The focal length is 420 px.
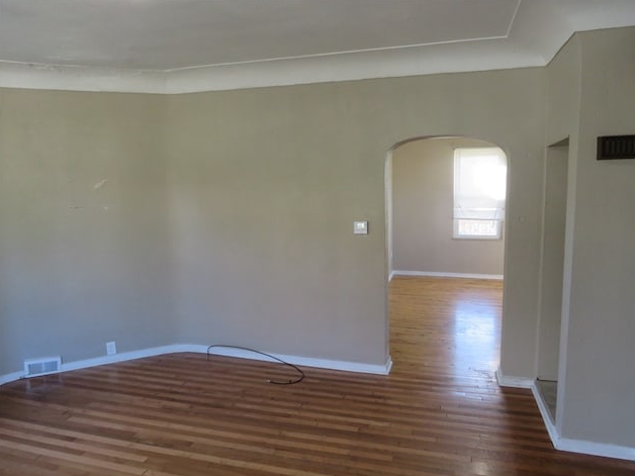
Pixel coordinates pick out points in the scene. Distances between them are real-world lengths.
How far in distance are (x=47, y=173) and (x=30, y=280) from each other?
0.93 m

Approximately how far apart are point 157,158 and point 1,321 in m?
1.89

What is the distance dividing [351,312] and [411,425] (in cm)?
105

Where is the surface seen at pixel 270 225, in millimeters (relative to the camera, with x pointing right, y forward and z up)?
(-417, 3681, 107)

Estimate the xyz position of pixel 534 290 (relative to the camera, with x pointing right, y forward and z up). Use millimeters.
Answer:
(1626, 3108, -394)

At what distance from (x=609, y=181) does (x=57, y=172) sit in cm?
403

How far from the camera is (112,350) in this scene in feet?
12.7

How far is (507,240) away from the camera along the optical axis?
3.14m

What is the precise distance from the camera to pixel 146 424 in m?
2.86

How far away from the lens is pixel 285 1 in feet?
7.24

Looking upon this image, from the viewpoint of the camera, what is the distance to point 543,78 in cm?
293

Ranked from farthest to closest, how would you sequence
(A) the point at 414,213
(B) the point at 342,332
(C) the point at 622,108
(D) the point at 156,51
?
(A) the point at 414,213
(B) the point at 342,332
(D) the point at 156,51
(C) the point at 622,108

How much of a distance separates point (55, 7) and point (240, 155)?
168 centimetres

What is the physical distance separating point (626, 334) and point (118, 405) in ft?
11.1

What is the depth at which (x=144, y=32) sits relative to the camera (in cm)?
267

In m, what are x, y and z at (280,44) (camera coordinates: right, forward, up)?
(-0.26, 2.90, 1.35)

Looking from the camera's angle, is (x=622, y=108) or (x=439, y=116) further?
(x=439, y=116)

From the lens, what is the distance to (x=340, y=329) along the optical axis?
360 cm

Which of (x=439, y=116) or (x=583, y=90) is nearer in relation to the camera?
(x=583, y=90)

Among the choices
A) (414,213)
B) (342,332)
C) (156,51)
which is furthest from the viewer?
(414,213)

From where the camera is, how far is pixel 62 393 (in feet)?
10.9

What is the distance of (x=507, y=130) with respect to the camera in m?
3.04

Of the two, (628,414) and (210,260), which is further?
(210,260)
